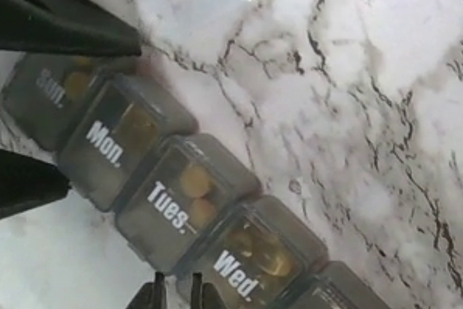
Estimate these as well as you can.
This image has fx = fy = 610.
Question: Camera-to-pill box at 177,201 range in millimeters? Number only.
Answer: 182

Question: Grasp planning: width of the pill box at 177,201 in millimeters? Number only.
Answer: 27

Question: What's your best estimate of how long the pill box at 177,201 is in millimeters? Number only.
Answer: 42

